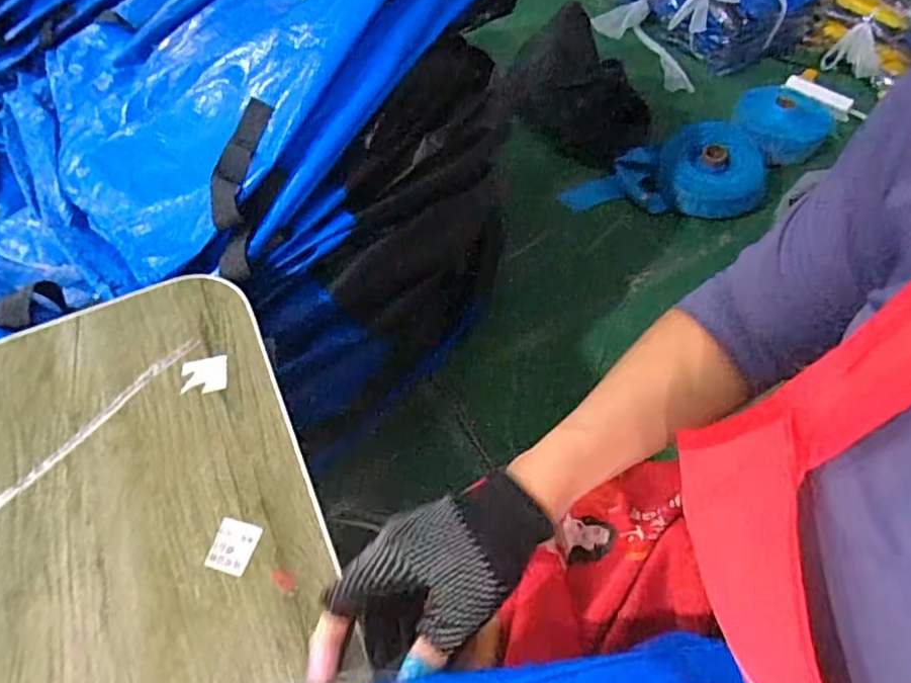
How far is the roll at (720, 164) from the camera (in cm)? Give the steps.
Edges: (658, 170), (768, 170)
Actual size: about 22.9 cm
Apparent size = 768 - 658 = 110 px
Focal length: about 610 px
Distance = focal length * actual size / apparent size = 610 * 22.9 / 110 = 127.0 cm
